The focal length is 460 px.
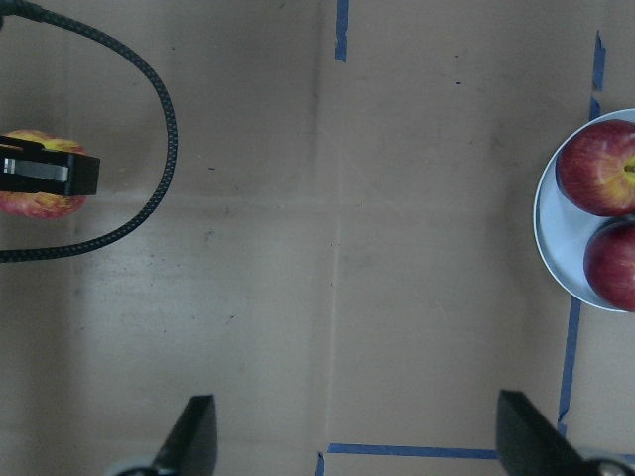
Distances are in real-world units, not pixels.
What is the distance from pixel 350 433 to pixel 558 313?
0.760 feet

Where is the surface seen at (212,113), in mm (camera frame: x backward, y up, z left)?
(-425, 115, 98)

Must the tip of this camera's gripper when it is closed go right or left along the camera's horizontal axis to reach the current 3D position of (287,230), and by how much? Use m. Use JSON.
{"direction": "left", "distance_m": 0.042}

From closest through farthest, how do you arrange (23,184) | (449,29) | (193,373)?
(23,184) < (449,29) < (193,373)

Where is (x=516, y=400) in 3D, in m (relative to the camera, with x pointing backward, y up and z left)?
(-0.136, -0.048, -0.058)

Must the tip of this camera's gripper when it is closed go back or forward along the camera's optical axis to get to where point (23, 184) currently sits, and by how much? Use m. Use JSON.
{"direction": "forward", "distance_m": 0.130}

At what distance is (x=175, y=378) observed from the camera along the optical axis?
17.65 inches

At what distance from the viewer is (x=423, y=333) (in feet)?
1.46

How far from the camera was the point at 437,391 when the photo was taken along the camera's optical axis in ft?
1.47

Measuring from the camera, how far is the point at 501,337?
44.4 cm

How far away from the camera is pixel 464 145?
1.401 ft

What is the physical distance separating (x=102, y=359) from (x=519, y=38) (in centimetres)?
49.4

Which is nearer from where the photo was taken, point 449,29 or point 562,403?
point 449,29

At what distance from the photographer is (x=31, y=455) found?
1.499 ft

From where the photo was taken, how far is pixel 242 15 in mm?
417

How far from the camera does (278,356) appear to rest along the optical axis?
44.6cm

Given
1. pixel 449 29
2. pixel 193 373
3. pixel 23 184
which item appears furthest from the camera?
pixel 193 373

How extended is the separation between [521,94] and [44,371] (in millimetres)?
525

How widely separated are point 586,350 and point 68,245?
1.660 feet

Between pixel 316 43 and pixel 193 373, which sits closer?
pixel 316 43

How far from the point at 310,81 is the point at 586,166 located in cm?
24.4

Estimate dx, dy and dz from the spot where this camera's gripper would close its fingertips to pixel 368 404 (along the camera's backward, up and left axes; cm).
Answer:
(-29.0, -10.4, -3.6)

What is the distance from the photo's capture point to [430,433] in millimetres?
453

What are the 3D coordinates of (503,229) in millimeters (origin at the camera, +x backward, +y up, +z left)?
(-434, 8, -173)

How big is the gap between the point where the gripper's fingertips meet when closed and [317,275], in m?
0.28

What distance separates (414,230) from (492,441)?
0.734 feet

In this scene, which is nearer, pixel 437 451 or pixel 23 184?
pixel 23 184
